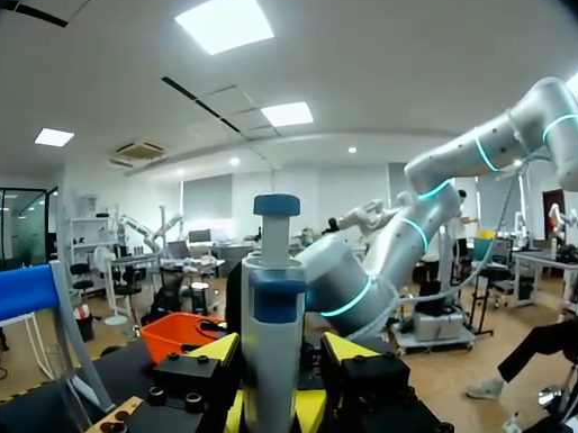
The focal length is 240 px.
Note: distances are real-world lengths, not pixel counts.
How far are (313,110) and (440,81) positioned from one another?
1722mm

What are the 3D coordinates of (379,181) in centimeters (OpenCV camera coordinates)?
(201.0, -81.3, 503.8)

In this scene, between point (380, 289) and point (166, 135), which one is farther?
point (166, 135)

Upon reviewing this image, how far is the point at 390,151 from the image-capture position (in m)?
4.268

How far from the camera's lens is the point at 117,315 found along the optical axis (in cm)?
228.0

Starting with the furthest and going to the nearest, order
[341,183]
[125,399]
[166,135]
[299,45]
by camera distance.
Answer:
[341,183], [166,135], [299,45], [125,399]

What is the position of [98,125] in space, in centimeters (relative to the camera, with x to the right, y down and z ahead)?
(-254.4, -136.2, 231.3)

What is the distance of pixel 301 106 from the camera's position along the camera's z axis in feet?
9.233

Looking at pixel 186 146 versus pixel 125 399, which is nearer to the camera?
pixel 125 399

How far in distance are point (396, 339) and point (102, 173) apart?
5761mm

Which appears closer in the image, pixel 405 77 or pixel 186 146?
pixel 405 77

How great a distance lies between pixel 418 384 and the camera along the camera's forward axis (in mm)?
1154

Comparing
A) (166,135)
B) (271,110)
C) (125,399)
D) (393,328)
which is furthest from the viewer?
(166,135)

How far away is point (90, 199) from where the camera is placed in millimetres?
3422

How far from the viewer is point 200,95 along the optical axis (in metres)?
2.367

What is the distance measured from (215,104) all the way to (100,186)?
131.48 inches

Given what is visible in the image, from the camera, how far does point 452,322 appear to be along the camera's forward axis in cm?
151.4

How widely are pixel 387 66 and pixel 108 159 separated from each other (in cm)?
474.6

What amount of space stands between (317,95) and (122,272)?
10.810ft

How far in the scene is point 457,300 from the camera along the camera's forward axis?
182.1 cm

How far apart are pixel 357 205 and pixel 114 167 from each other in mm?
5344

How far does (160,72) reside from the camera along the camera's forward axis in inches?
69.81

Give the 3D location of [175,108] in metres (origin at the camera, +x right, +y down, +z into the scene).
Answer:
(-1.376, -1.399, 2.536)
